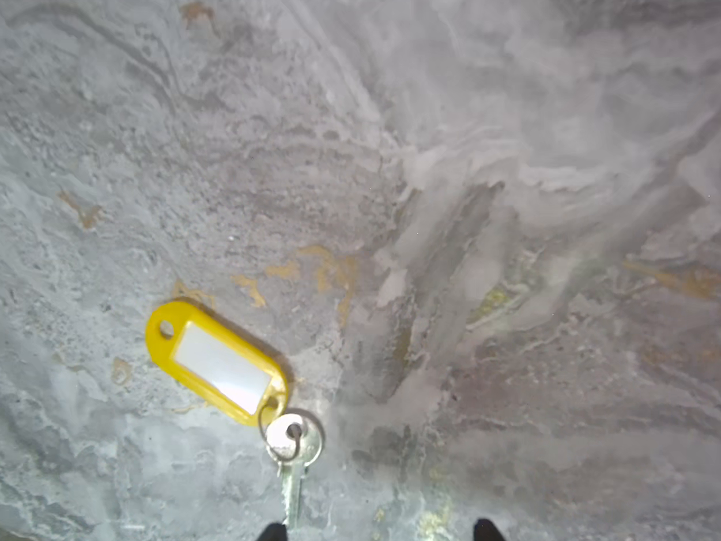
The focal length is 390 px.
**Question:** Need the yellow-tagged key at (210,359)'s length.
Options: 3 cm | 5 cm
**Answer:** 5 cm

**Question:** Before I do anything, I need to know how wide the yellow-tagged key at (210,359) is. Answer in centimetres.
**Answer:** 2 cm.

